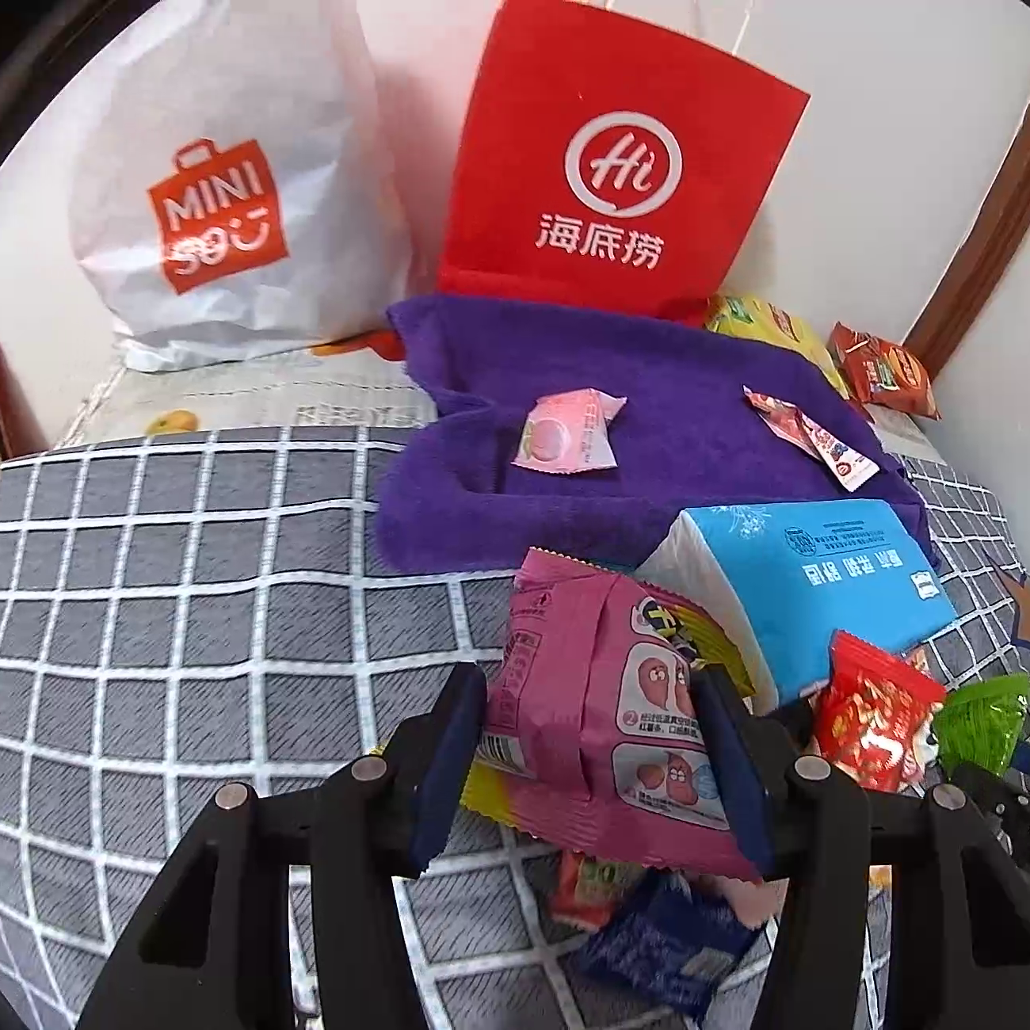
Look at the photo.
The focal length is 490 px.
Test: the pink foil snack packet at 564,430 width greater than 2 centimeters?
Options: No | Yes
Yes
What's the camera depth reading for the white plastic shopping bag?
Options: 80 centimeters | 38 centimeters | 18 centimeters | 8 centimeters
18 centimeters
